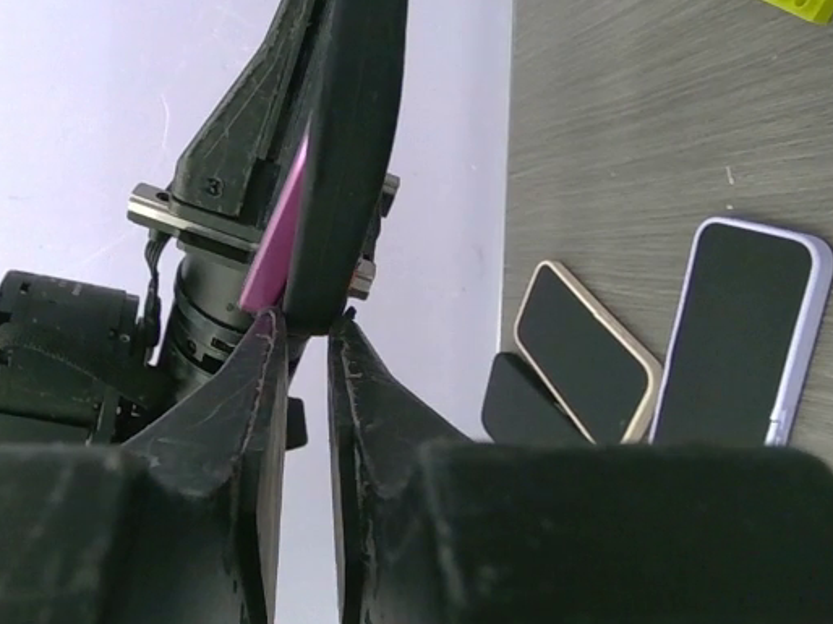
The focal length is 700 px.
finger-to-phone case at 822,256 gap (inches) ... 11.2
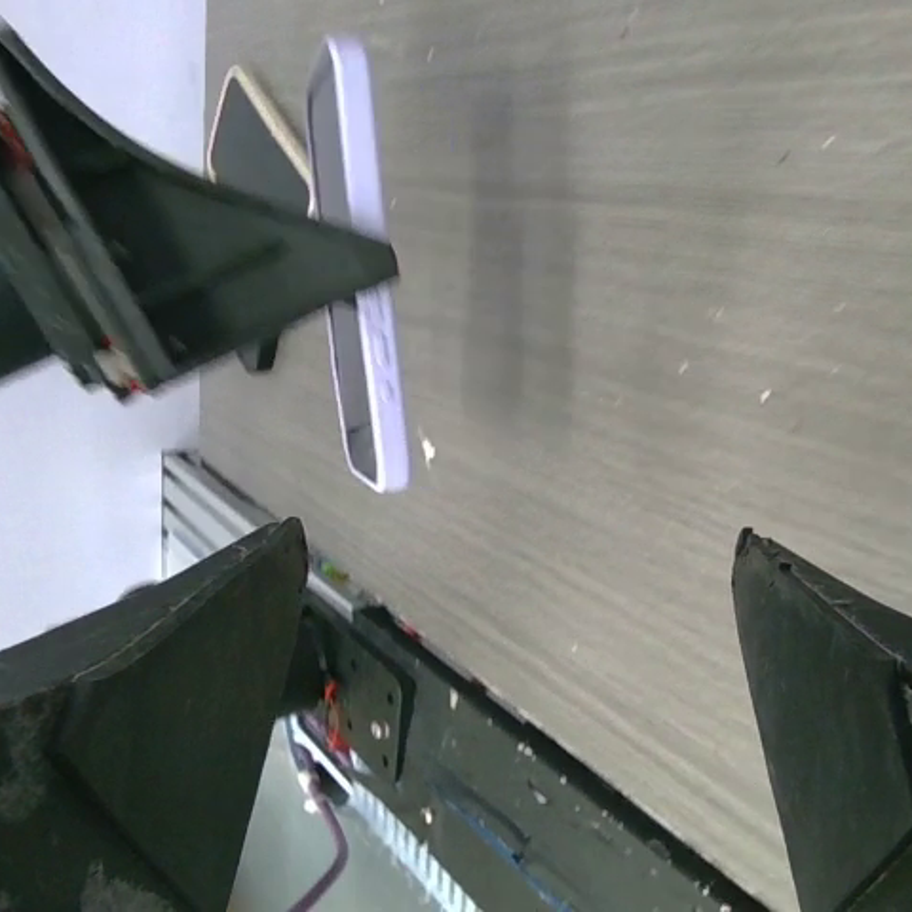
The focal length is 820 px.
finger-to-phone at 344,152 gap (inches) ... 6.7
